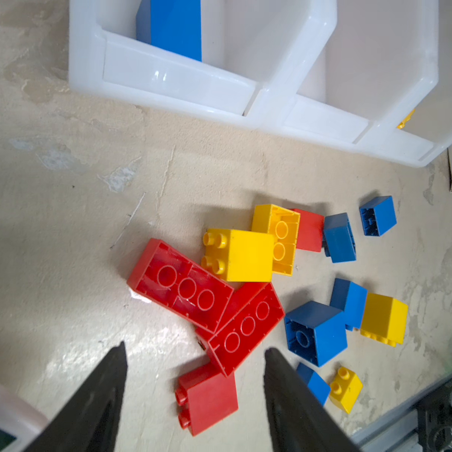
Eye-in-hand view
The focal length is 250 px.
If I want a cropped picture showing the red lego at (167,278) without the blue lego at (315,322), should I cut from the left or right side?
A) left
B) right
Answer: B
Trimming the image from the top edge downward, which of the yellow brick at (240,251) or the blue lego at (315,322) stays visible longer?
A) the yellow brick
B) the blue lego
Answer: B
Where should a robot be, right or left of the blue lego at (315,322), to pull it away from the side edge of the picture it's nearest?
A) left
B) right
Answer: A
